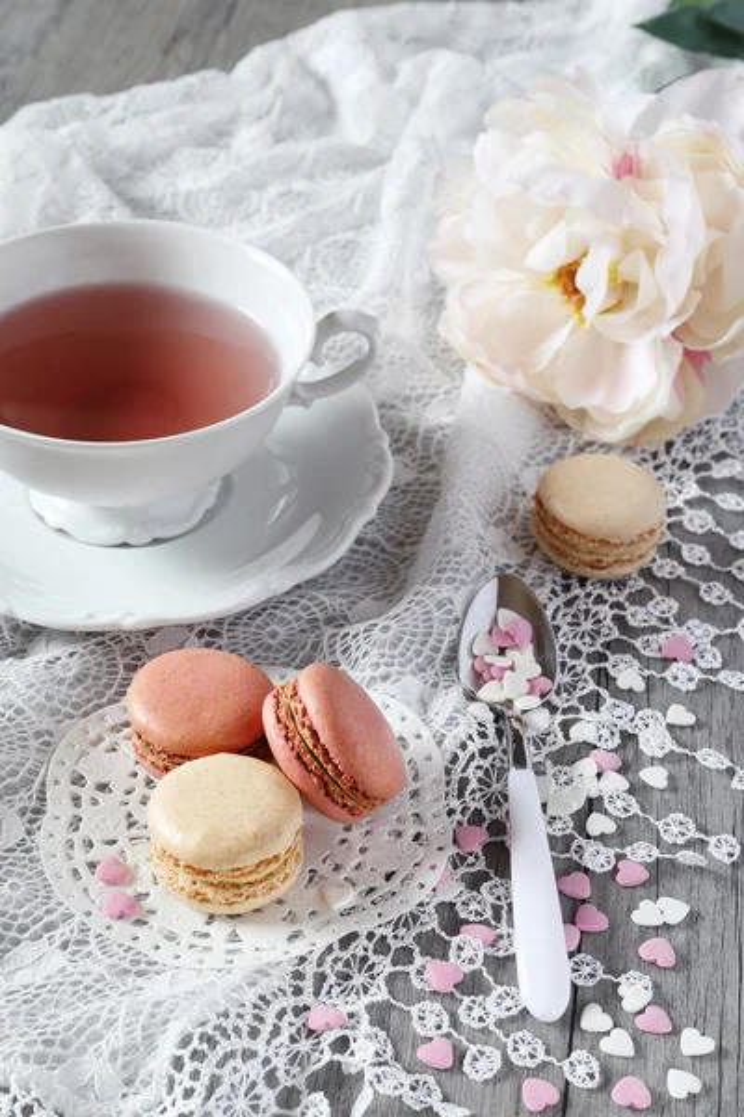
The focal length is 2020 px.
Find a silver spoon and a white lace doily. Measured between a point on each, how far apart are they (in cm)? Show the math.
Silver spoon: at (525, 812), depth ≈ 57.0 cm
White lace doily: at (289, 922), depth ≈ 55.2 cm
Gap in the image plane ≈ 7.1 cm
Depth gap = 57.0 - 55.2 = 1.8 cm
Straight-line distance = sqrt(gap in the image plane^2 + depth gap^2) = sqrt(7.1^2 + 1.8^2) = 7.3 cm
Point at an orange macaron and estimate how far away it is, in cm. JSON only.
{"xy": [194, 708], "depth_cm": 57.3}
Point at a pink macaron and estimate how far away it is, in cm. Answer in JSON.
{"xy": [333, 743], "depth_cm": 55.5}
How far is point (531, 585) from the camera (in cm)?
66.1
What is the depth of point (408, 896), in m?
0.560
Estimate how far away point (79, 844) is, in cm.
56.7
